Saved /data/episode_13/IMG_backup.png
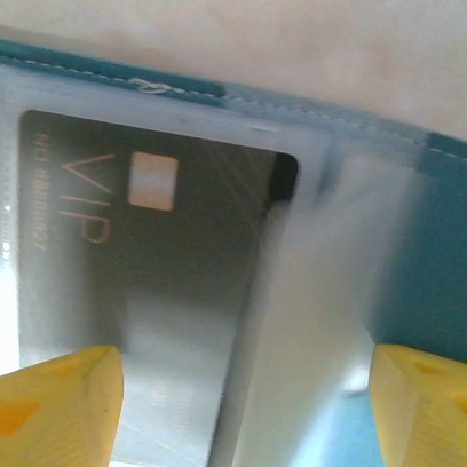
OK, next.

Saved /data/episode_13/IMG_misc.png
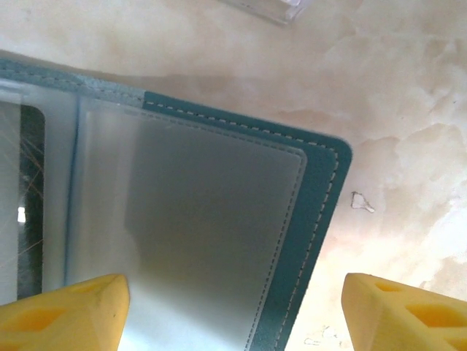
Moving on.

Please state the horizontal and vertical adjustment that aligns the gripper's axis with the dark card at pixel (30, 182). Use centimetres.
left by 5.6 centimeters and up by 3.8 centimeters
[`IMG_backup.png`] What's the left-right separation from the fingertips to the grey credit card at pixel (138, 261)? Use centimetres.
left by 2.2 centimeters
